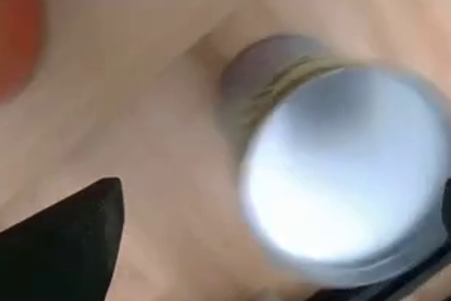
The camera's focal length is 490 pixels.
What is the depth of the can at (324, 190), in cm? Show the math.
Physical size ≈ 6.4 cm
Edges: (302, 275), (359, 64)
Size in the image = √((359 − 302)² + (275 − 64)²) = 219 px
Depth = focal length × physical size / size in the image = 490 × 6.4 / 219 = 14.3 cm
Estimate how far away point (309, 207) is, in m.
0.138
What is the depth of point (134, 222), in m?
0.235
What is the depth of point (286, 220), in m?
0.138
